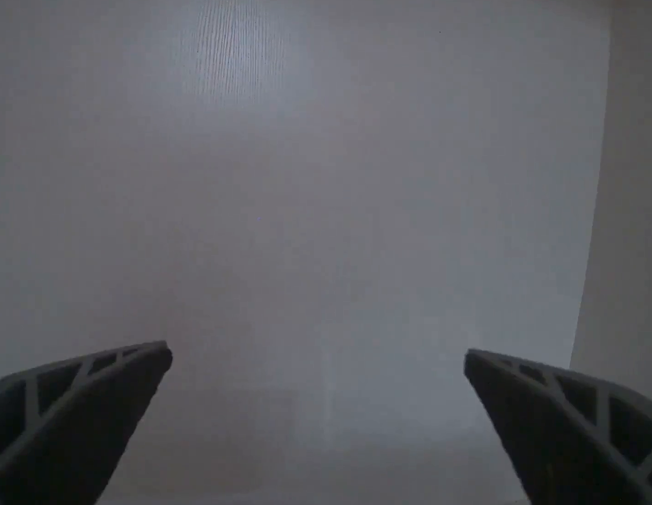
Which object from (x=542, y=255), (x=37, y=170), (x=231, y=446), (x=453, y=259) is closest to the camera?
(x=37, y=170)

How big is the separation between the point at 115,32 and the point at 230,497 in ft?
2.034

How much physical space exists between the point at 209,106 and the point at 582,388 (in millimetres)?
509

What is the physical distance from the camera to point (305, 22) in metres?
0.524

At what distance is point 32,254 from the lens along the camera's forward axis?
486mm

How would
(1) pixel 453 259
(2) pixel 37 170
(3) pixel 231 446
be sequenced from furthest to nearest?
(1) pixel 453 259
(3) pixel 231 446
(2) pixel 37 170

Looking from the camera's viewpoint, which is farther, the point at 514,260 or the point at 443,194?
the point at 514,260

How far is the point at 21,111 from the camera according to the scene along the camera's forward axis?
0.455m

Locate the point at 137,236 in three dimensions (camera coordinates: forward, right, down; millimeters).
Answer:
(517, -223, -17)

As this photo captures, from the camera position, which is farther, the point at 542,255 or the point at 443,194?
the point at 542,255

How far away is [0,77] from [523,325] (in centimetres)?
79.3

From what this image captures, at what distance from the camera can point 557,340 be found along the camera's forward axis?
2.405ft

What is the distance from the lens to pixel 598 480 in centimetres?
6.7

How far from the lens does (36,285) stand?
493mm

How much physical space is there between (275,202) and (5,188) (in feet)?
1.034

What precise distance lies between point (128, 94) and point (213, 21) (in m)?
0.131

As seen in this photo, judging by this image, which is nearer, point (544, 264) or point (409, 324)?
point (409, 324)

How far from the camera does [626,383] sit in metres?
0.642

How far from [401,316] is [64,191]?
1.525 ft

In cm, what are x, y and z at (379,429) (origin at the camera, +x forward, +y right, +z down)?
(66.2, 8.1, 26.3)

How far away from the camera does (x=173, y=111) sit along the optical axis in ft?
1.646

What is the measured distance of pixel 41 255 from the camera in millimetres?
489

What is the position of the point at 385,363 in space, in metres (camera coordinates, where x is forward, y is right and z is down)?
(0.643, 0.086, 0.161)
